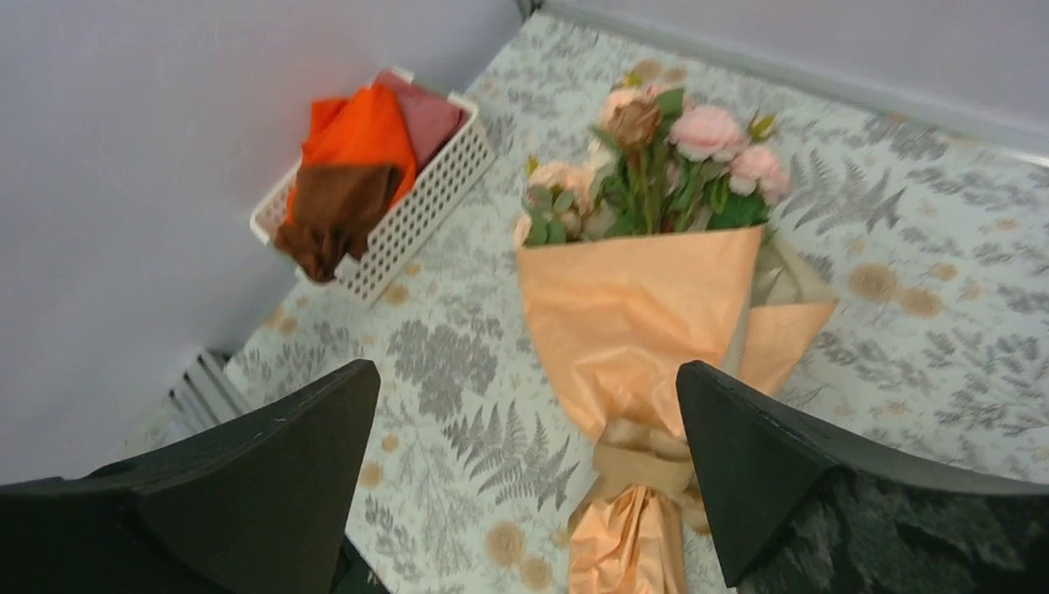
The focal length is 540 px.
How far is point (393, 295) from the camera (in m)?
0.68
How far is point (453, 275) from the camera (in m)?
0.66
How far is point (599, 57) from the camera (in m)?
0.73
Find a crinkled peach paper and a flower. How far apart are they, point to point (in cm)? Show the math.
Crinkled peach paper: pixel (638, 302), depth ≈ 48.6 cm
Flower: pixel (708, 136), depth ≈ 51.2 cm
Gap across the image ≈ 17.5 cm
Depth gap = 51.2 − 48.6 = 2.6 cm
Distance = √(gap across the image² + depth gap²) = √(17.5² + 2.6²) = 17.7 cm
